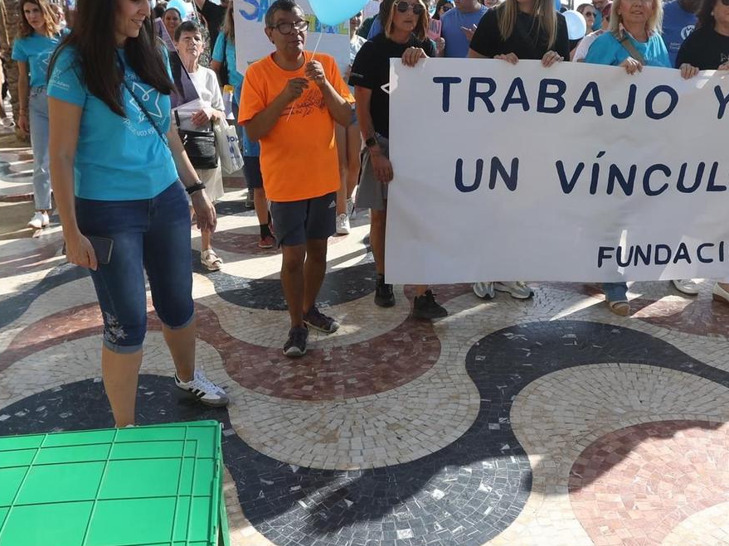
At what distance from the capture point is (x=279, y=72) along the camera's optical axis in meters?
3.48

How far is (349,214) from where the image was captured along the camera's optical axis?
5825 millimetres

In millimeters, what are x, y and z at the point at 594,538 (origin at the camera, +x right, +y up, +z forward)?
(781, -901, 2391)

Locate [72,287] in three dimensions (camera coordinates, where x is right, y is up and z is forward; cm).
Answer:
(-193, -11, 497)

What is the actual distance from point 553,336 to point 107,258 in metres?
2.37

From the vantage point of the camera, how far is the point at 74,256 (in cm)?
258

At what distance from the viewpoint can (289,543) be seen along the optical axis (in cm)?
244

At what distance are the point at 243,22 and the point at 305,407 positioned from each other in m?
4.60

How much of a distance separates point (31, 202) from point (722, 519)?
22.9 feet

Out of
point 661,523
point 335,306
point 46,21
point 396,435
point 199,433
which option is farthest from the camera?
point 46,21

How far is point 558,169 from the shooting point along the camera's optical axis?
3.79 m

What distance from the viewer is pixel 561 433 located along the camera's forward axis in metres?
3.01

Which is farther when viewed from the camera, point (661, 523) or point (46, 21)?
point (46, 21)

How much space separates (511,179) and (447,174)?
1.14 feet

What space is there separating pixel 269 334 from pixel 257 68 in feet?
4.75

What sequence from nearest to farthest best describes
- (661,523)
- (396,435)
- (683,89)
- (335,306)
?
(661,523) → (396,435) → (683,89) → (335,306)

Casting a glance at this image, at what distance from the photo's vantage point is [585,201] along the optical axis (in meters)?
3.87

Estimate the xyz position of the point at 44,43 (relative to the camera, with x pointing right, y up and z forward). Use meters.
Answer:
(-2.28, 1.64, 5.45)

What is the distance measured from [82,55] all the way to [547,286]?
3.23 m

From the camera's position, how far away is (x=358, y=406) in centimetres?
329

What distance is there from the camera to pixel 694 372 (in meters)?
3.49

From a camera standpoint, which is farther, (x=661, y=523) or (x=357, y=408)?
(x=357, y=408)

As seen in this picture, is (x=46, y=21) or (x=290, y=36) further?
(x=46, y=21)
